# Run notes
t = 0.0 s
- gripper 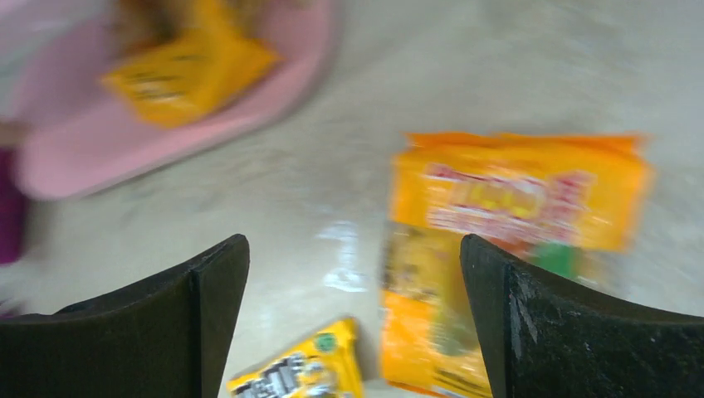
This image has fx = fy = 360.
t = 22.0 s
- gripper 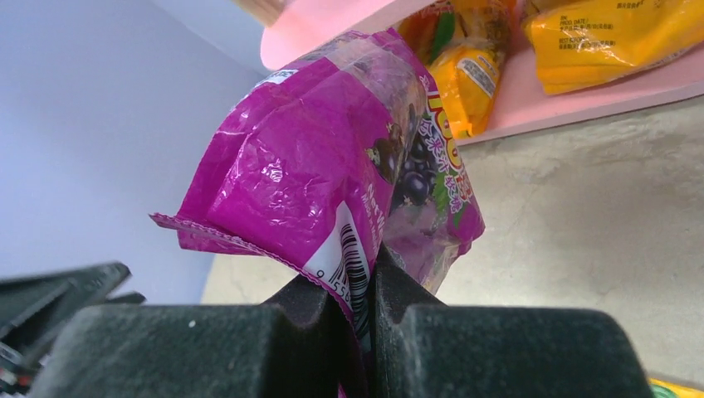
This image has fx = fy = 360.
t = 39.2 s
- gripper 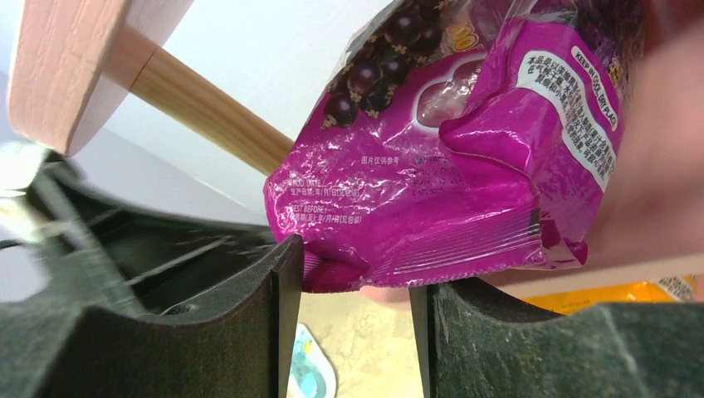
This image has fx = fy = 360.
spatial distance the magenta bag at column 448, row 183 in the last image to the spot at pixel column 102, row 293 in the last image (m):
0.145
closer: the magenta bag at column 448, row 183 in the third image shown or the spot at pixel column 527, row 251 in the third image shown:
spot at pixel column 527, row 251 in the third image shown
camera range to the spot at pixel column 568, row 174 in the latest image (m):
0.104
